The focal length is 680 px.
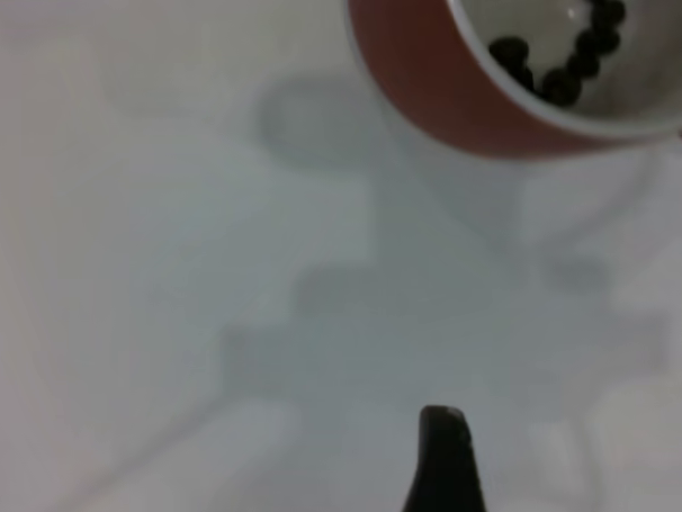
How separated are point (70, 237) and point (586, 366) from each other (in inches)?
7.12

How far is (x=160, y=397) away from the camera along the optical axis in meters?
0.231

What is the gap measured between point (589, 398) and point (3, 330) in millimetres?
201

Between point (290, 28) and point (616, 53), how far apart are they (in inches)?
4.13

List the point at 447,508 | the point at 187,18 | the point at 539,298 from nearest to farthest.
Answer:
the point at 447,508, the point at 187,18, the point at 539,298

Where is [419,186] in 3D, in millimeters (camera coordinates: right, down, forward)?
(26, -23, 227)

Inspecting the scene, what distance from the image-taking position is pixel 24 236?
0.217 meters

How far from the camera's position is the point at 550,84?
224 millimetres

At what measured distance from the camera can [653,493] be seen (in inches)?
10.13

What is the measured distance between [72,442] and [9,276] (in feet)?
0.195

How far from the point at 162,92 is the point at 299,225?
5.9 centimetres

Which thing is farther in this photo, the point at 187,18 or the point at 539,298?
the point at 539,298

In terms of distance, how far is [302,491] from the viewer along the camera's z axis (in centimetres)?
24.2

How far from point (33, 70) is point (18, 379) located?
0.324 feet

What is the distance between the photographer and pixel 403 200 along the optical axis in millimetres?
227

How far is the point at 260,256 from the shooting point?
226mm

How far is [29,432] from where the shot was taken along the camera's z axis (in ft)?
0.750

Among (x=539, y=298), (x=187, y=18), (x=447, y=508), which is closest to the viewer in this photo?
(x=447, y=508)

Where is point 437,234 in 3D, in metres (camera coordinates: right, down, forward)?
(0.032, -0.007, 0.230)

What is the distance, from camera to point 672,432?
0.831ft

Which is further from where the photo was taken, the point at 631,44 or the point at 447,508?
the point at 631,44

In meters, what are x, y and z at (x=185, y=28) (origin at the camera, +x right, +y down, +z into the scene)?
(-0.047, -0.069, 0.211)

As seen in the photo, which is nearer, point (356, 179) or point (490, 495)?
point (356, 179)
